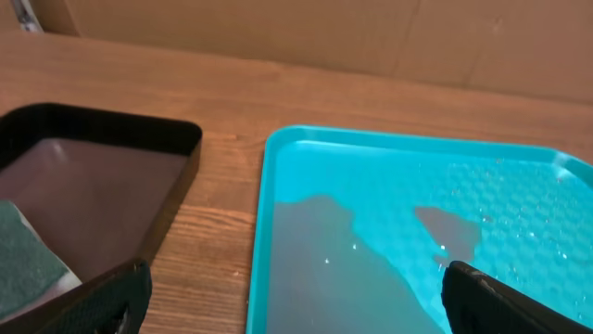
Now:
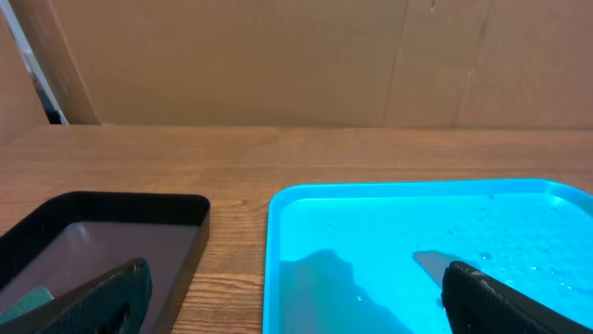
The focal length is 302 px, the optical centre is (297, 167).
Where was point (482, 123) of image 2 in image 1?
[495, 86]
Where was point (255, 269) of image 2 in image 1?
[247, 207]
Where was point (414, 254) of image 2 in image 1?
[415, 209]
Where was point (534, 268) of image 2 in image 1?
[532, 235]
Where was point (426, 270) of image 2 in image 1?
[425, 226]
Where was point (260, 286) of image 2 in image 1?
[252, 224]
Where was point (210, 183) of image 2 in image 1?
[202, 113]
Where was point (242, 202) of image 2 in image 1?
[236, 137]
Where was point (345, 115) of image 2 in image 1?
[353, 59]
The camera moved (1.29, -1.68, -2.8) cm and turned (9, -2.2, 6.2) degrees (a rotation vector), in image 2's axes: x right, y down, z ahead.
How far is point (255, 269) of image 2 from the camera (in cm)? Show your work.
Match in image 1: (247, 207)
Lens distortion: small
Corrected for the turn = (247, 207) rotated by (-9, 2.2, -6.2) degrees = (265, 261)
Parallax in x = 265 - 255 = 10 px
Pixels from centre = 265 - 297 = -32 px
Depth = (focal length · move right - pixels from centre · move ahead) / parallax = (302 · 1.29 - (-32) · (-2.8)) / 10 = (389.58 - 89.6) / 10 = 299.98 / 10 = 30.0 cm
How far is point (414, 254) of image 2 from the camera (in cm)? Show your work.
Match in image 1: (415, 209)
Lens distortion: small
Corrected for the turn = (415, 209) rotated by (-9, 2.2, -6.2) degrees = (439, 245)
Parallax in x = 439 - 414 = 25 px
Pixels from centre = 439 - 297 = 142 px
Depth = (focal length · move right - pixels from centre · move ahead) / parallax = (302 · 1.29 - 142 · (-2.8)) / 25 = (389.58 - (-397.6)) / 25 = 787.18 / 25 = 31.5 cm
